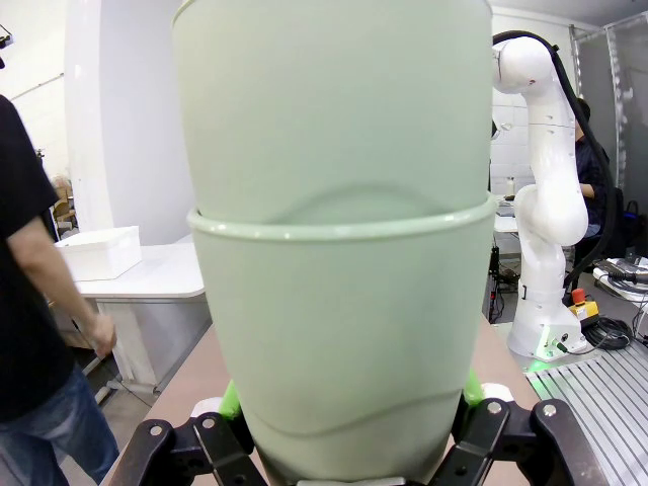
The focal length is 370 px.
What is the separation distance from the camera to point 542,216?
67.4 centimetres

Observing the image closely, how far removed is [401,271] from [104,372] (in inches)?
106.40

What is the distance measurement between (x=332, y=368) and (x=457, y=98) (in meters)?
0.058

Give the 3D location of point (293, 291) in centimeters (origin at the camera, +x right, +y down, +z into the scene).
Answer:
(-0.6, 0.8, 6.8)

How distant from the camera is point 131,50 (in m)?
1.692

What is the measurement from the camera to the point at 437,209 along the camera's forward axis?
0.216 feet

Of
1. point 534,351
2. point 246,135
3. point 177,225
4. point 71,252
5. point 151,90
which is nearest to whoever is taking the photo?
point 246,135

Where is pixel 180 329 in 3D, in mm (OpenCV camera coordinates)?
(-1013, 559, 2397)

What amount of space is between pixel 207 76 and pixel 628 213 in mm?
3825

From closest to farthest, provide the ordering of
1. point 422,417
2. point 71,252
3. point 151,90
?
point 422,417
point 71,252
point 151,90

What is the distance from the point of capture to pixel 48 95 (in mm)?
2742

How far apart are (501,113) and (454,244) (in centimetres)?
371.1

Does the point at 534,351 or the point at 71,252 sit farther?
the point at 71,252

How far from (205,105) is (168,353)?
2.443m

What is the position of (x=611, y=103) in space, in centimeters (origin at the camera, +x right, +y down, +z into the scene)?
(280.5, -143.4, 261.4)

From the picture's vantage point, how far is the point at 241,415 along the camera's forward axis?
104 mm

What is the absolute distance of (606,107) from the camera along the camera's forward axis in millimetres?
2688

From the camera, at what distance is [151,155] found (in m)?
2.003

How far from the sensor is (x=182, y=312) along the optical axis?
8.059 feet

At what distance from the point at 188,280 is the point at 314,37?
46.37 inches

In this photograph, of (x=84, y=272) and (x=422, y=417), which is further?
(x=84, y=272)

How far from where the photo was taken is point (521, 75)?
57.2 centimetres

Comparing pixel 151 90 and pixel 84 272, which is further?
pixel 151 90
